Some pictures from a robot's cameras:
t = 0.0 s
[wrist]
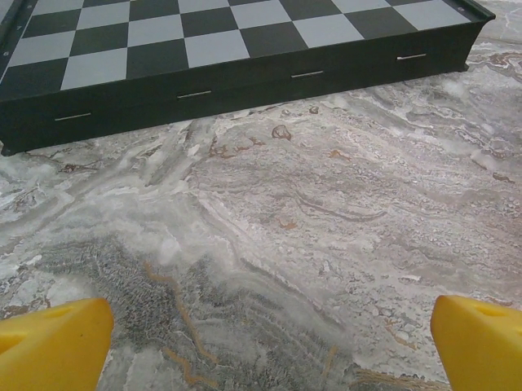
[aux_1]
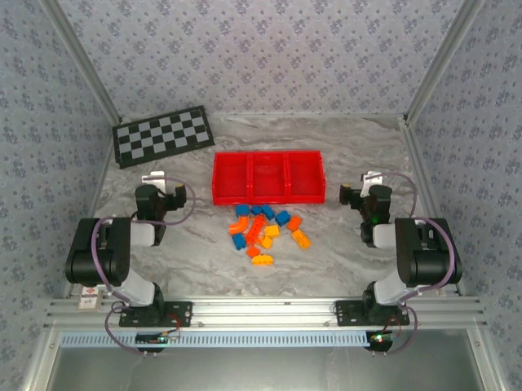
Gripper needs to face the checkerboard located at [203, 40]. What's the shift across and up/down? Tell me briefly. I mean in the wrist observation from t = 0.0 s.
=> Slide 0.046 m to the left and 0.074 m up.
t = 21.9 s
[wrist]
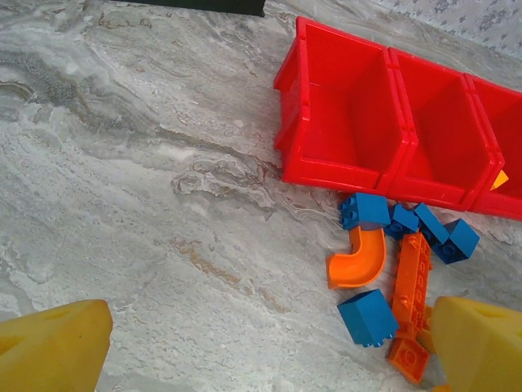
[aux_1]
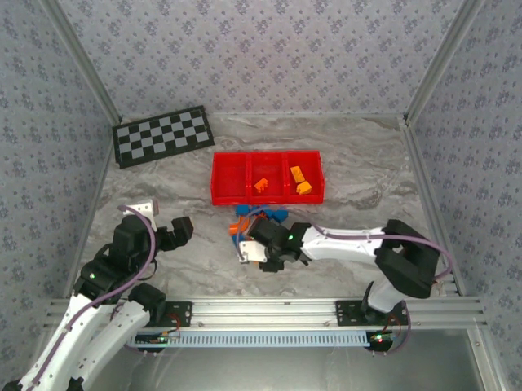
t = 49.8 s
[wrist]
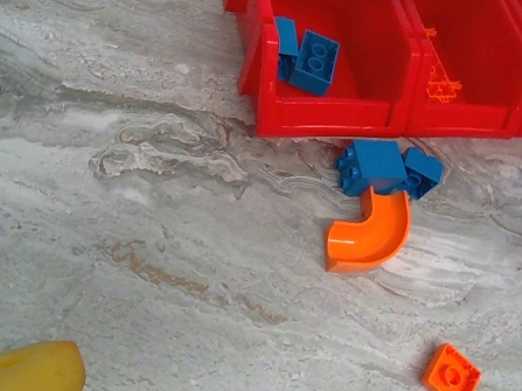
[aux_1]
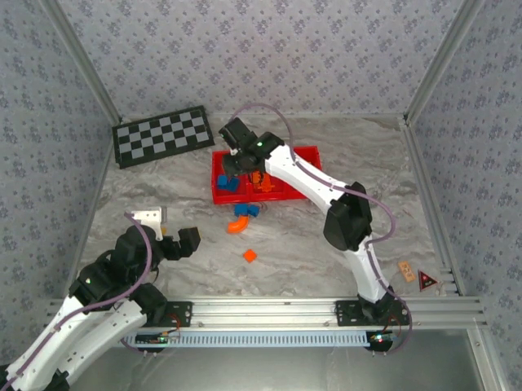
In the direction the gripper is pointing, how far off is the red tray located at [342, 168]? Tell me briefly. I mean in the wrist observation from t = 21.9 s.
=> The red tray located at [342, 168]: 0.234 m.
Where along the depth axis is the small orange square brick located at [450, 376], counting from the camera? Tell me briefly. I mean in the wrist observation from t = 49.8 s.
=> Around 0.308 m.
